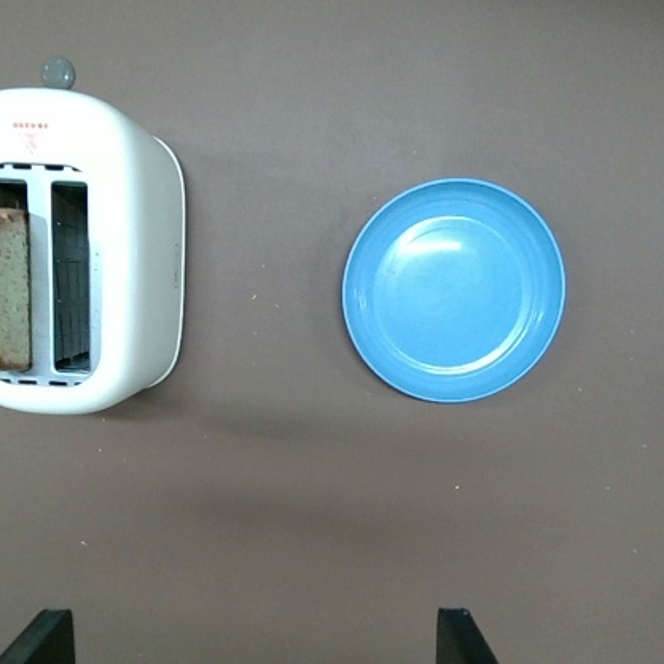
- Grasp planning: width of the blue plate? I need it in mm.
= 196
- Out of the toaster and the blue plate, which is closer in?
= toaster
